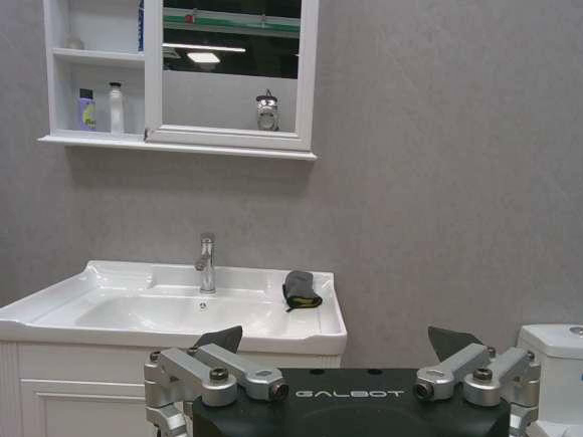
Q: Where along the depth axis is the dark towel, counting from the camera? In millimeters, please. A rough figure will do. Reply in plain English.
A: About 1141 mm from the camera.
Q: Set the gripper width for the dark towel: how wide is it? In millimeters, please. A rough figure will do. Reply in plain English.
A: roughly 95 mm
Q: Estimate the real-world distance between the dark towel and the white washbasin. In millimeters, please. A rough figure will do. Reply in plain English.
A: Straight line: 611 mm.
